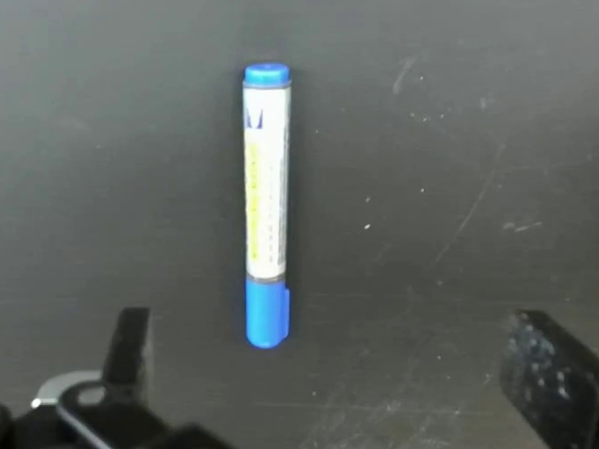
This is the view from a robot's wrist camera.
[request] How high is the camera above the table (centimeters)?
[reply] It's 27.3 cm up.
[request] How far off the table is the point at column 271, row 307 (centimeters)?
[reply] It's 1.6 cm up.
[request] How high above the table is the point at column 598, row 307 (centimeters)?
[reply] Its height is 0.0 cm.
